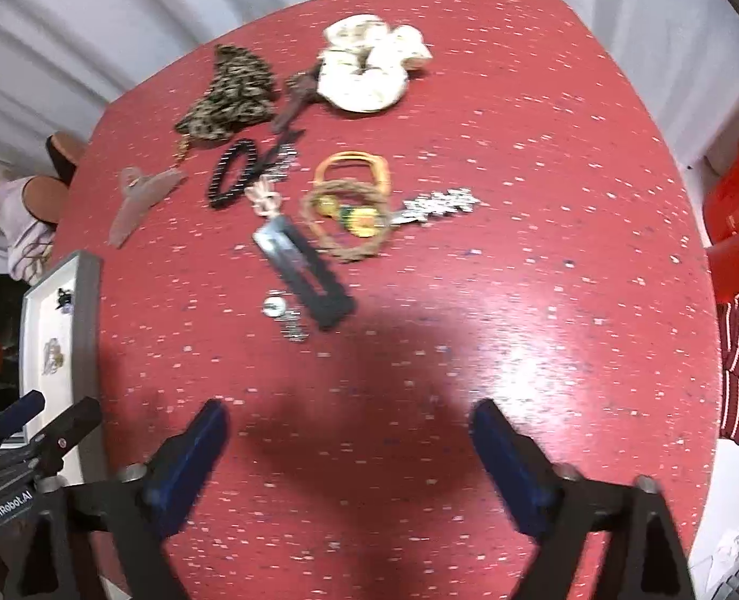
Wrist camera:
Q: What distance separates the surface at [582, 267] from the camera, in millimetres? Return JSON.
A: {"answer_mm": 167}
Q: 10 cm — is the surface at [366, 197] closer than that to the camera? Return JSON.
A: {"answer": false}
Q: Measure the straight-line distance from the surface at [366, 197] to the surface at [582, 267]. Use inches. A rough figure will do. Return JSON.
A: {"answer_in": 5}
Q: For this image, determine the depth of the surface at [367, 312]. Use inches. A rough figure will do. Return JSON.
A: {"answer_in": 8}
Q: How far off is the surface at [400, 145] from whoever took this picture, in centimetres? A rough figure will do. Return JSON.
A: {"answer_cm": 21}
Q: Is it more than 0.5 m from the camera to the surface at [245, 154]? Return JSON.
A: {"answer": false}
